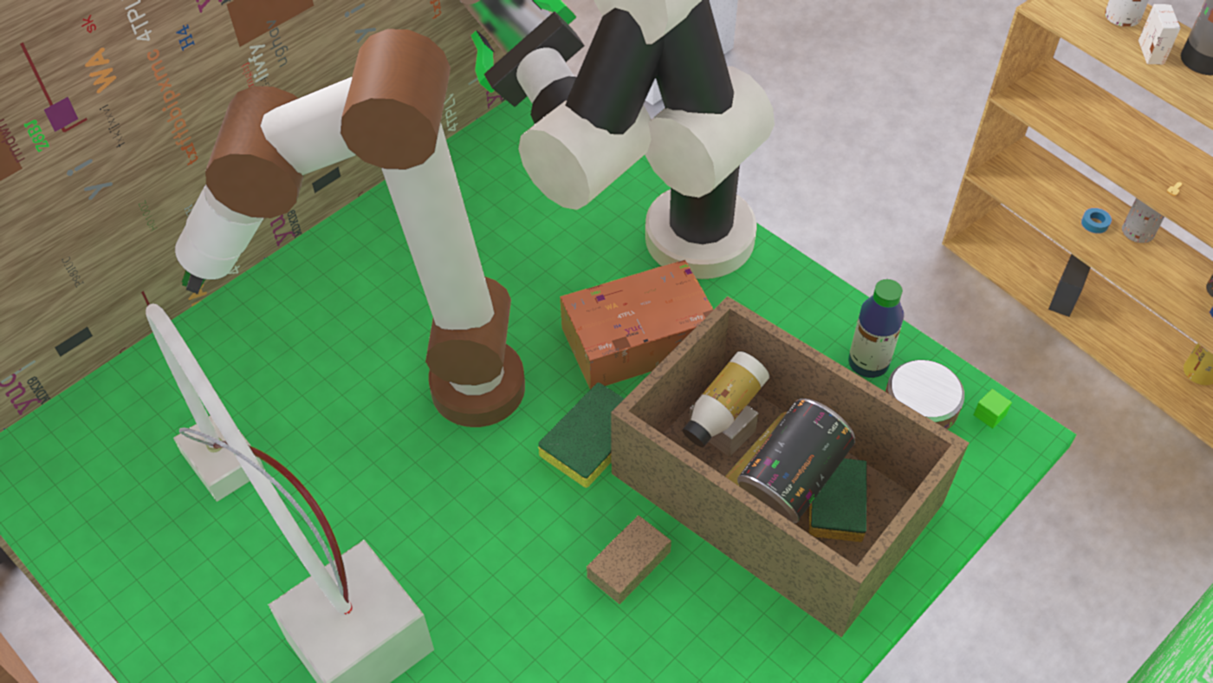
What's the z-distance of the sponge @ (841, 504) from the camera in m? Digits only. Answer: 1.27
Give the depth of the can @ (798, 458) relative to the camera. Report lengths in m. Digits only. Answer: 1.19
Say the depth of pixel (453, 79). Report lengths in m. Digits only. Answer: 1.60
What distance is there between the bottle @ (877, 330) and the can @ (798, 458) in m? Digits only. Answer: 0.22
From this vantage point, how far off is the box @ (628, 559) in m? Digits only. Answer: 1.24
What is the distance between the camera and the bottle @ (877, 330) in m? Digits only. Answer: 1.34
Which one is more distant from the lens: pixel (942, 599) or pixel (839, 536)? Answer: pixel (942, 599)
